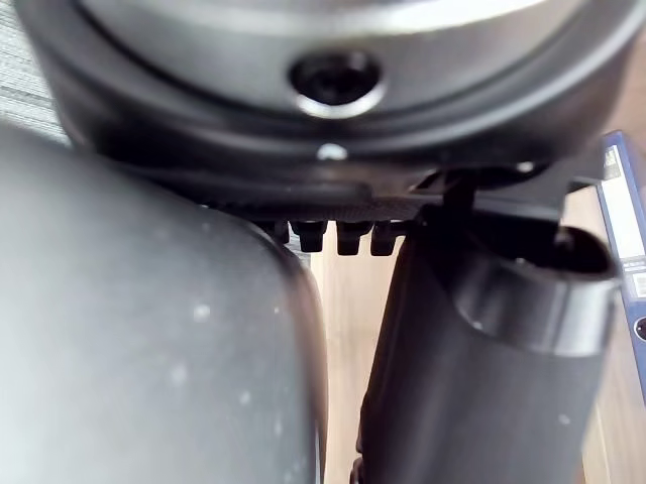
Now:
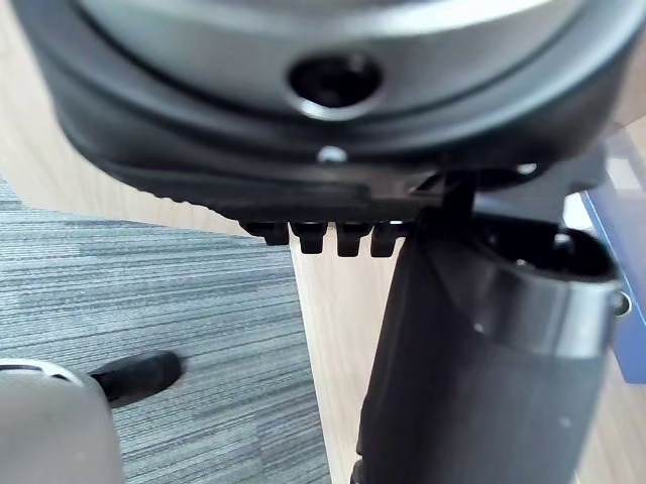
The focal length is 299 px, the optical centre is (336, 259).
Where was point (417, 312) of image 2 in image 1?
on the gripper
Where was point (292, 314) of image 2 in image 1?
hidden
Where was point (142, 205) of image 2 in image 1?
hidden
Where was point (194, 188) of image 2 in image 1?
on the gripper
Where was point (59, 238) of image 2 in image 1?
hidden
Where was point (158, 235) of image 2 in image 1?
hidden
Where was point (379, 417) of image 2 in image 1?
on the gripper
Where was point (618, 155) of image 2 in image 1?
out of view
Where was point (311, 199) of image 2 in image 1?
on the gripper
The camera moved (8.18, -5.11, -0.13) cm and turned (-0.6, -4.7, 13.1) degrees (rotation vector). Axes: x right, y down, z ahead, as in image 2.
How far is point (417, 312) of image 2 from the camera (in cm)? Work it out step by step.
Same point in image 1: it moves with the camera, so can't triangulate
Estimated depth ≈ 5.5 cm
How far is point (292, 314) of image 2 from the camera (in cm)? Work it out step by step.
Same point in image 1: hidden, so can't triangulate
Estimated depth ≈ 62.0 cm
